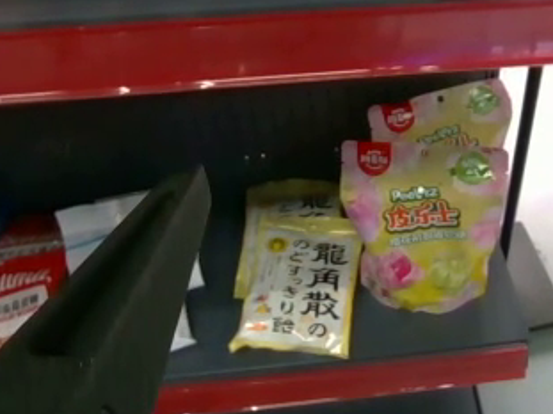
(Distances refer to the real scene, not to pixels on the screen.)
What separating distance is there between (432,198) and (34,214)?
1.881 feet

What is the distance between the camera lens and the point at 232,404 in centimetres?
67.9

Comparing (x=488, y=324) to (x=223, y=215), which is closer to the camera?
(x=488, y=324)

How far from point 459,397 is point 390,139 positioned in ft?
2.017

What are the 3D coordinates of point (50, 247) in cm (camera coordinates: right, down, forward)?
(-27.5, 5.1, 78.8)

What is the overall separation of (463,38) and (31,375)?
0.318 m

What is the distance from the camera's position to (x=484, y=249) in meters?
0.628

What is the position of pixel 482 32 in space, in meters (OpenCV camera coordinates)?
(0.123, -0.105, 0.335)

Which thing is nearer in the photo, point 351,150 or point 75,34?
point 75,34

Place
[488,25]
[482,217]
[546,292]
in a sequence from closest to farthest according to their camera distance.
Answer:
[488,25] < [482,217] < [546,292]

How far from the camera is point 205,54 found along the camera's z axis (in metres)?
0.351

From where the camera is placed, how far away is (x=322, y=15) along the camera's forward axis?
0.337 meters

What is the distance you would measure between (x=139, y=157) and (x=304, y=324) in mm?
355

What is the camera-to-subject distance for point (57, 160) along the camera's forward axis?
87.2cm

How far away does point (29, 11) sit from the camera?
1.219ft

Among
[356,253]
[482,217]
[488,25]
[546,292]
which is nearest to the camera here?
[488,25]

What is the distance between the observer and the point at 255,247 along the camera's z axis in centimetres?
76.5

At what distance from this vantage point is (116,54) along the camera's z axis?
355 millimetres

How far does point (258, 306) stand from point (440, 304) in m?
0.214

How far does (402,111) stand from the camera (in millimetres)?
633

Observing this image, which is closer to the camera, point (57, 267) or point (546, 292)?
point (57, 267)

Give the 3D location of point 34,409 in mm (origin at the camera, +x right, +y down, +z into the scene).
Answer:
(-28, 24, 75)

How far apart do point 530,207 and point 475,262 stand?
3.287 feet
